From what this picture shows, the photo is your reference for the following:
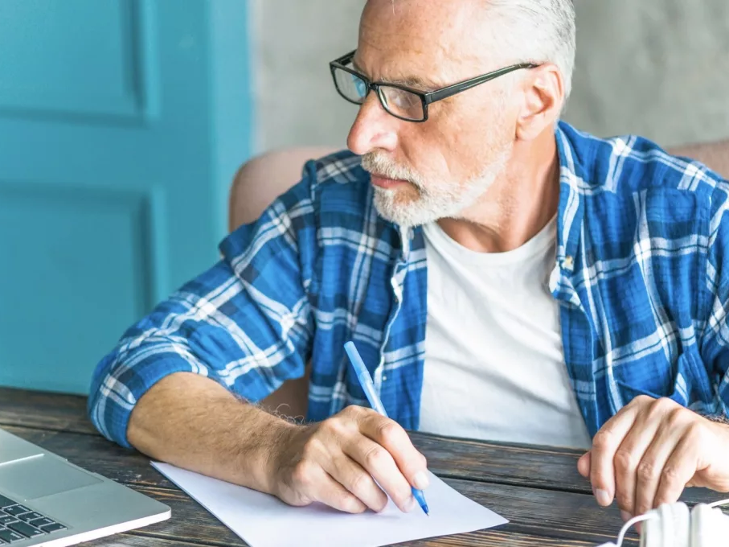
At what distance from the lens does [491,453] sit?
1.19m

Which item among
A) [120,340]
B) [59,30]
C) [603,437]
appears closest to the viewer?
[603,437]

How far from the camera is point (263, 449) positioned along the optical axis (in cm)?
114

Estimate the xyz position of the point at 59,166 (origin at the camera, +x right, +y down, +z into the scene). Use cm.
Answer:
(-80, -28, 272)

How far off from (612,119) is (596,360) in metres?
1.18

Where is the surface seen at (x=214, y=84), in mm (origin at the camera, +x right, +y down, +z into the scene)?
(-373, -470, 2603)

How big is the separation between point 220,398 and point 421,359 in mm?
371

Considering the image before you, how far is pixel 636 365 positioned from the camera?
1449 mm

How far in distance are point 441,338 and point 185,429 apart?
1.63 ft

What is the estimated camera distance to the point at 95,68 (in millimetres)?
2664

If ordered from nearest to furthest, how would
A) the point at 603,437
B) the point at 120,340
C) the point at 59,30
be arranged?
1. the point at 603,437
2. the point at 120,340
3. the point at 59,30

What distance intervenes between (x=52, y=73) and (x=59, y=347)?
2.55 ft

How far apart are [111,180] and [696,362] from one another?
1729 millimetres

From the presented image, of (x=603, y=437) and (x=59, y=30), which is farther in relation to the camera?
(x=59, y=30)

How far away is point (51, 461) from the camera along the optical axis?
1.17 metres

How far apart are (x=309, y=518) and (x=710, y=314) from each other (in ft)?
2.16

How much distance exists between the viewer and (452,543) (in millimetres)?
971

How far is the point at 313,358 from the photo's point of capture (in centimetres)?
163

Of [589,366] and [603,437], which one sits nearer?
[603,437]

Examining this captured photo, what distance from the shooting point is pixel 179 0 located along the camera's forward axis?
2.56 metres

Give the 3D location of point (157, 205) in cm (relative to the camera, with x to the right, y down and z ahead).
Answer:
(-54, -18, 272)

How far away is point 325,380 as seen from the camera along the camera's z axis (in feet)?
5.29

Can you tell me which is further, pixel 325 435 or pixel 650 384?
pixel 650 384
